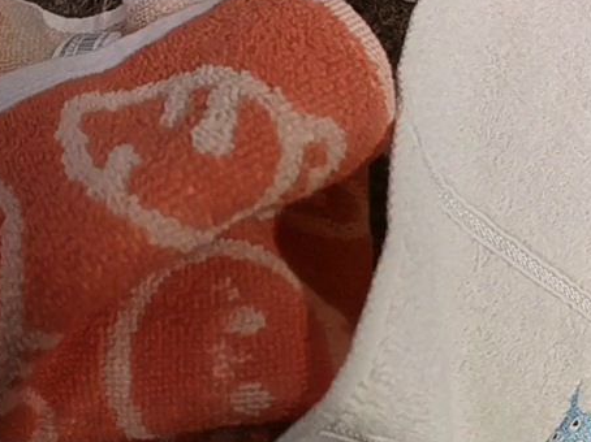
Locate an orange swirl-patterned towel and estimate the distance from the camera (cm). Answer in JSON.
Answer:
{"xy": [138, 250], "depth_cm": 6.5}

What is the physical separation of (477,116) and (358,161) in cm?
6.1

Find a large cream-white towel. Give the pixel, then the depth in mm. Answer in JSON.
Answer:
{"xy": [527, 183], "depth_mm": 128}

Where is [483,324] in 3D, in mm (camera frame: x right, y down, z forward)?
(57, 31, 125)

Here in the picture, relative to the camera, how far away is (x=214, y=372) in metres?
0.077

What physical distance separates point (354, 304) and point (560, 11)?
5.10 inches

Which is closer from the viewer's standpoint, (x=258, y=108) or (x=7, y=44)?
(x=258, y=108)

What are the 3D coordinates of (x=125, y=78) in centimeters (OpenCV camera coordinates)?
(-3.4, -2.9, 8.3)

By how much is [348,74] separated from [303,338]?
0.051 meters

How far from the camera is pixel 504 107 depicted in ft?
0.420

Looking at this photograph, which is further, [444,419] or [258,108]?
[444,419]

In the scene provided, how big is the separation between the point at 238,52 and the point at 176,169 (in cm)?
2.6

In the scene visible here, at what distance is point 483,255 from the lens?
0.412 feet

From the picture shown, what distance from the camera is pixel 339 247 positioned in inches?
4.44

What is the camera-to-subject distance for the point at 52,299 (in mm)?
63

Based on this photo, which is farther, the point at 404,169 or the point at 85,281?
the point at 404,169

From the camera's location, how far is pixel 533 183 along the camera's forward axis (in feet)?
0.419

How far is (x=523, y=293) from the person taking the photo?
0.415ft

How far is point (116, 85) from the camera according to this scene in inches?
3.23
